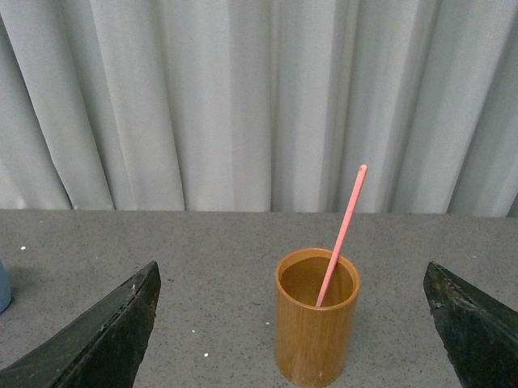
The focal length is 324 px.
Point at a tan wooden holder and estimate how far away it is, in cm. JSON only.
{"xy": [315, 325], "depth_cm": 28.5}
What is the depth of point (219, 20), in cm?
45.8
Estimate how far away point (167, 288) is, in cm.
46.4
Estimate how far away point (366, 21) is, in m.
0.502
